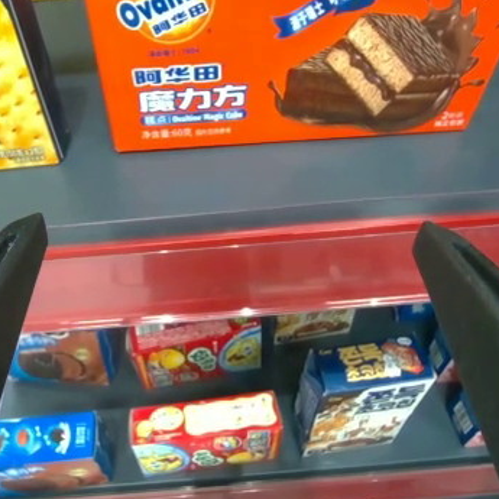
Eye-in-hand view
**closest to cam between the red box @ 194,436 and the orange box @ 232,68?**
Closer: the orange box

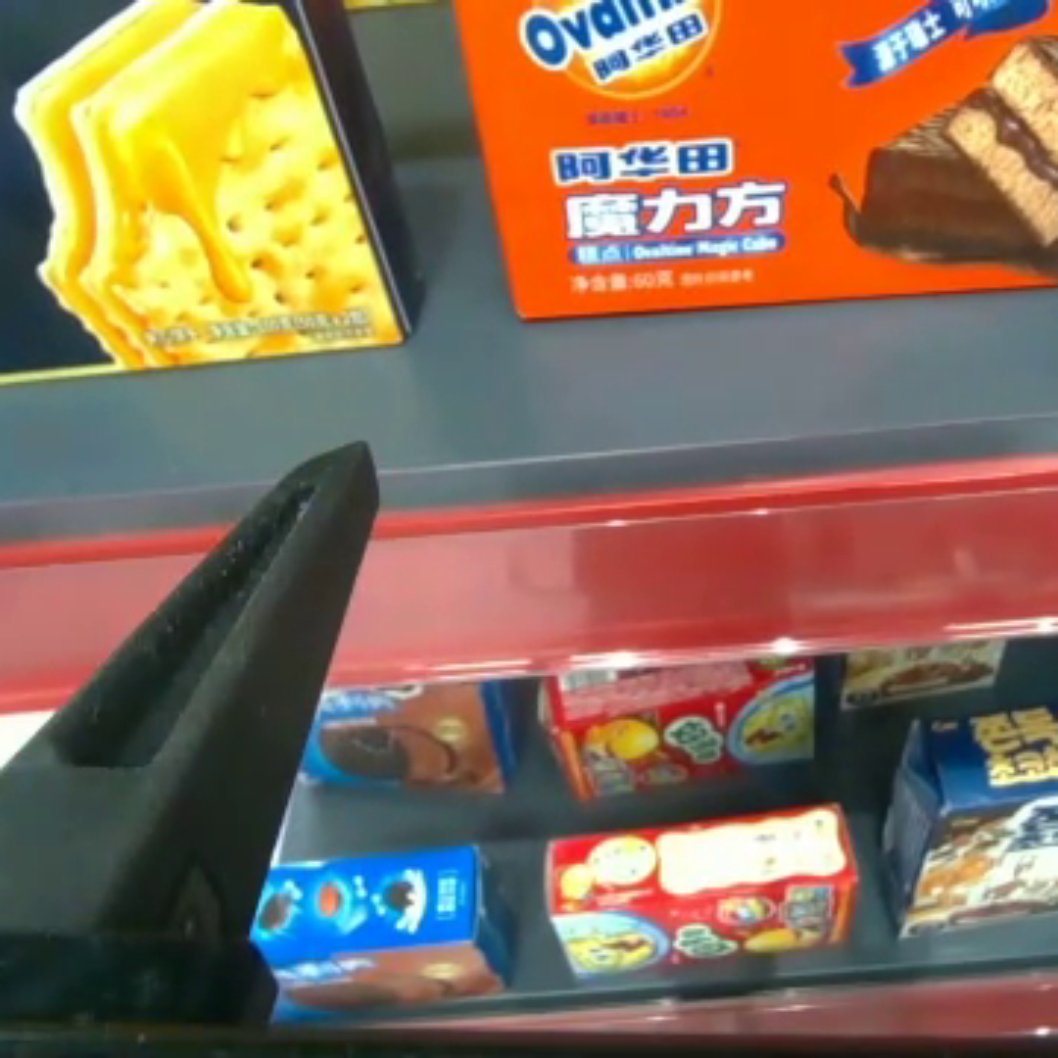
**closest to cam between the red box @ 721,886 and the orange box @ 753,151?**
Closer: the orange box

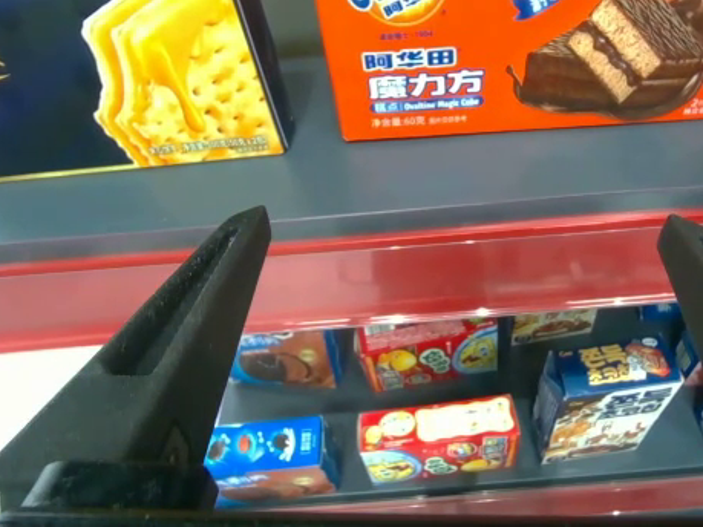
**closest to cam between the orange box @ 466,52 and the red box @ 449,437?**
Closer: the orange box

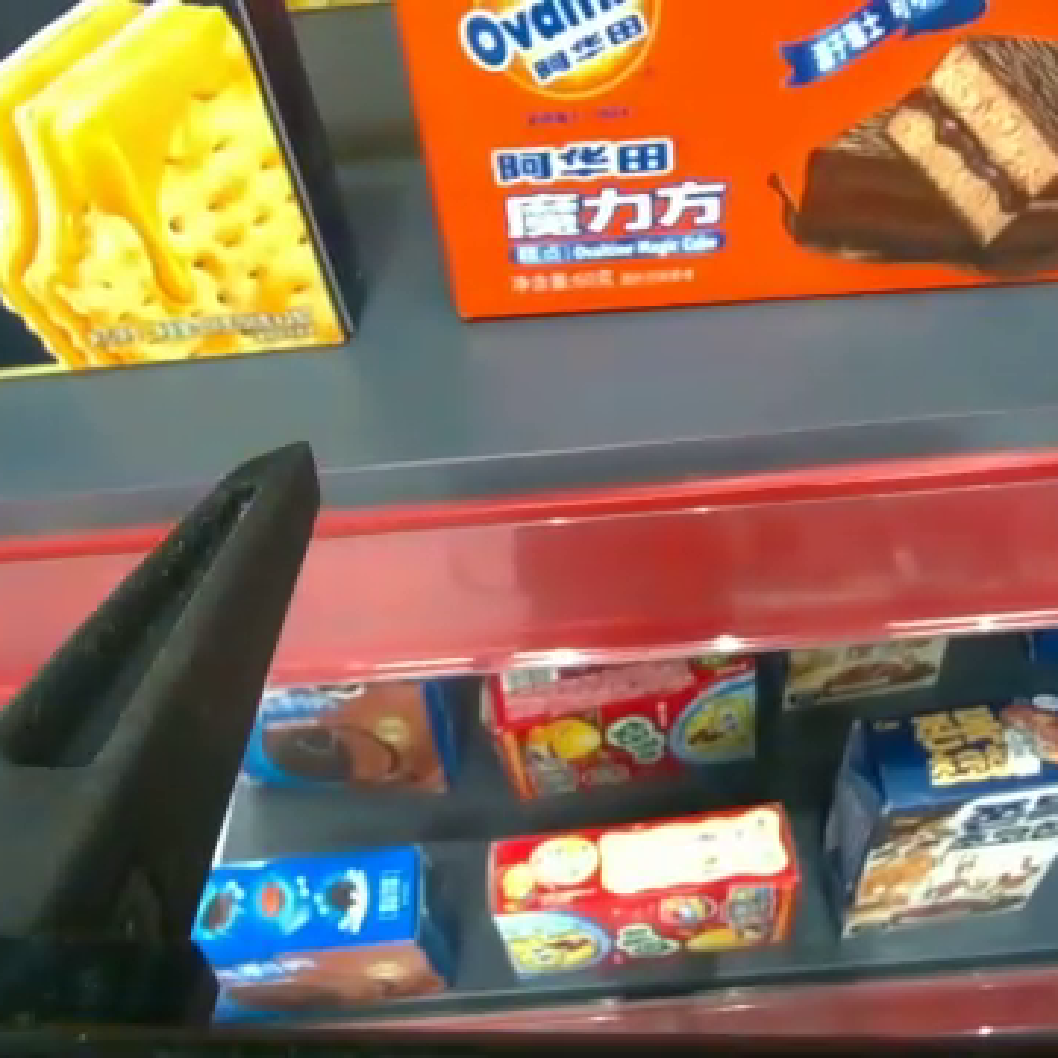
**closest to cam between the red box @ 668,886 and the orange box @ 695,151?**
Closer: the orange box

